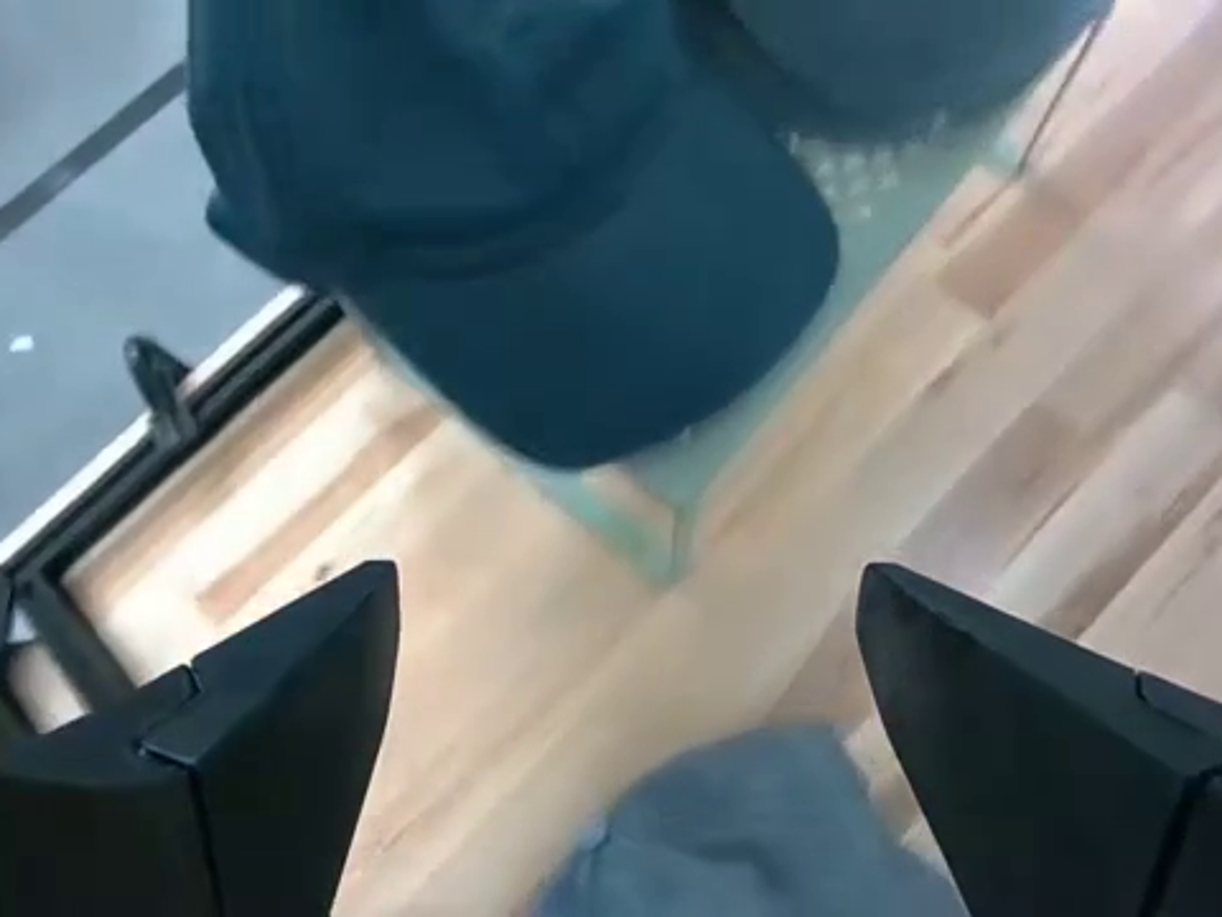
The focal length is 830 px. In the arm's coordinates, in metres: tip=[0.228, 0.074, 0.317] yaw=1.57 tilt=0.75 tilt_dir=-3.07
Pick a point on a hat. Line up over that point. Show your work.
Hat: at (490, 169)
Where the gripper would land: (620, 759)
Offset right in the picture ≈ -0.033 m
Offset up in the picture ≈ 0.150 m
Picture right, in the arm's axes = (cos(yaw), sin(yaw)) = (cos(1.57), sin(1.57)) = (0.001, 1.000)
Picture up, in the arm's axes = (-sin(yaw), cos(yaw)) = (-1.000, 0.001)
Move = offset right × picture right + offset up × picture up = -0.033 × (0.001, 1.000) + 0.150 × (-1.000, 0.001) = (-0.150, -0.033) m
New position = tip + move = (0.228, 0.074) + (-0.150, -0.033) = (0.078, 0.041) m
Length of the move = √((-0.150)² + (-0.033)²) = 0.154 m
Lined up already (within 0.02 m)? 0.154 ≥ 0.02, so no
